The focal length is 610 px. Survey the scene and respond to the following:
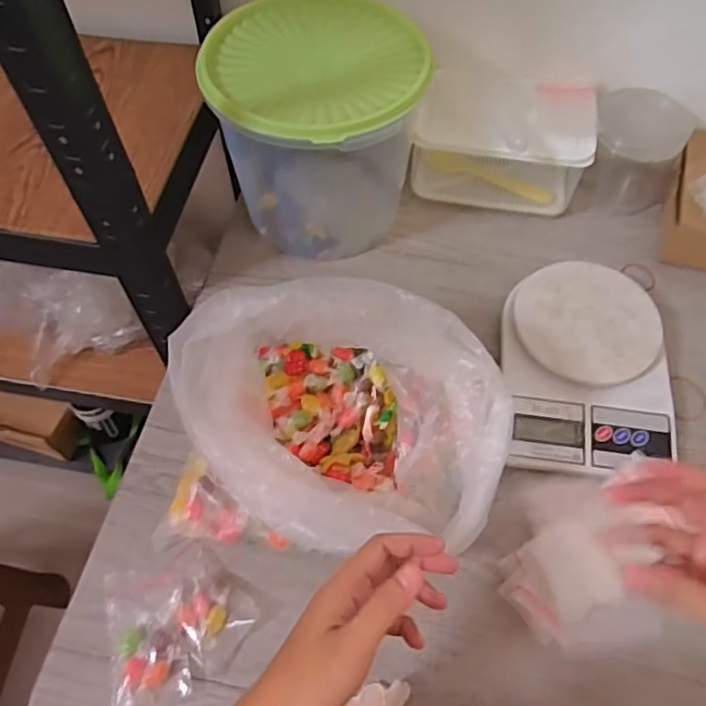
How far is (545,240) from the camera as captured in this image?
685 millimetres

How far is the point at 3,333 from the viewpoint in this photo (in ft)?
2.937

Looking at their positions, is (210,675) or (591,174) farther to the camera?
(591,174)

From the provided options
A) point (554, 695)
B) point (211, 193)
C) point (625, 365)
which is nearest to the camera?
point (554, 695)

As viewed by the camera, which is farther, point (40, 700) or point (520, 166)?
point (520, 166)

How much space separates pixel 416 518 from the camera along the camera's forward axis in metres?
0.461

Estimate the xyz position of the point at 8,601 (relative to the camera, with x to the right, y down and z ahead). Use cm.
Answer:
(-56.6, 40.9, 101.3)

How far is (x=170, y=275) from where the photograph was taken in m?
0.629

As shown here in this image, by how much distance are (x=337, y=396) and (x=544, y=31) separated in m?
0.459

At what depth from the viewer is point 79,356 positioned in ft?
3.024

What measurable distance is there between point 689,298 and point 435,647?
43.4 centimetres

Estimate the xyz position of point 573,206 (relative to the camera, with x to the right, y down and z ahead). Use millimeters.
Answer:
(248, -165, 686)

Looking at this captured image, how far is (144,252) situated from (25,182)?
15.1cm

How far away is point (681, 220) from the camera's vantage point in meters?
0.627

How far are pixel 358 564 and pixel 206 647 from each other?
0.616 feet

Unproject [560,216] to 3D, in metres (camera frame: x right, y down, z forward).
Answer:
(0.233, -0.154, 0.689)

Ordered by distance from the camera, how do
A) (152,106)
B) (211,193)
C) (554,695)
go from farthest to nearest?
(211,193)
(152,106)
(554,695)

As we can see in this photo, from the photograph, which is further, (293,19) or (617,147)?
(617,147)

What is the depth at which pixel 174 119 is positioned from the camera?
0.637 m

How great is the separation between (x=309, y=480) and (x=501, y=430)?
0.142 metres

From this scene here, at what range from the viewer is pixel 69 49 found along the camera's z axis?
0.406 meters

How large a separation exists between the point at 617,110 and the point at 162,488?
611mm

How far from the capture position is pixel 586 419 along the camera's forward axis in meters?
0.543
